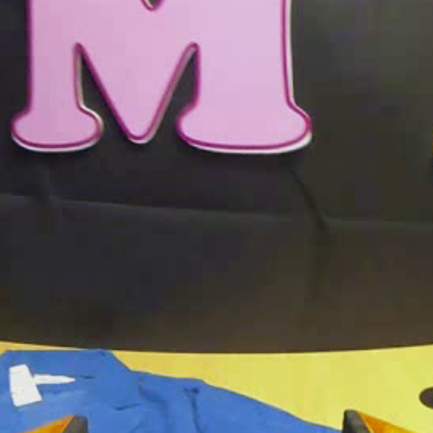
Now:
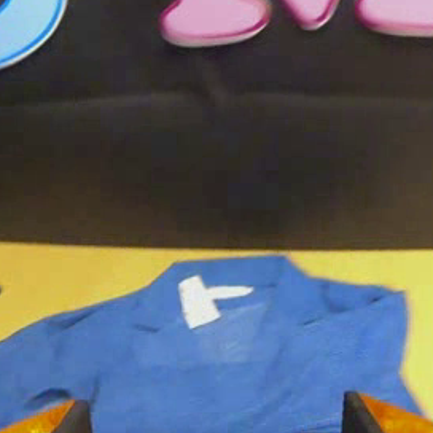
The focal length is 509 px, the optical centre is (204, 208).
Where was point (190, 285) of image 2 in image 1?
[18, 371]
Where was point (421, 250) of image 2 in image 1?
[232, 354]
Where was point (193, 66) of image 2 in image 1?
[34, 169]
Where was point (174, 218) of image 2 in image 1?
[6, 314]
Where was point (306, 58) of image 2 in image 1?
[131, 168]
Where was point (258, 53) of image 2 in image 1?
[90, 162]
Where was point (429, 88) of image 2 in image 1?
[238, 199]
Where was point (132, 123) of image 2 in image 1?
out of view
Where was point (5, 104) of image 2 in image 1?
out of view
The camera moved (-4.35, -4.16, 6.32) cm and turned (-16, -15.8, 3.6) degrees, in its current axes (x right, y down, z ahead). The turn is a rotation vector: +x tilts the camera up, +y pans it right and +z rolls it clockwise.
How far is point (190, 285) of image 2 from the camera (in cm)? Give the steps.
Match in image 1: (18, 371)
Lens distortion: too large to triangulate
Depth ≈ 63.8 cm
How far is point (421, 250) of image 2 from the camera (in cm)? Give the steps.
Match in image 1: (232, 354)
Lens distortion: too large to triangulate
Depth ≈ 64.5 cm
